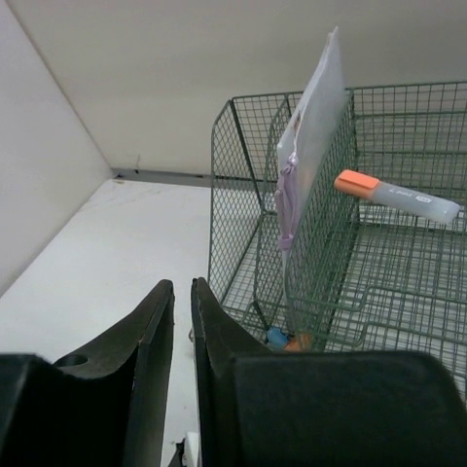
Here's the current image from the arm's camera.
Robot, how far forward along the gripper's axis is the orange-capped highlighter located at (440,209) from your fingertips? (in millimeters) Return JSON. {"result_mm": 154}
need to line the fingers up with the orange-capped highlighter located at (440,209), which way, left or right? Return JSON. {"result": "right"}
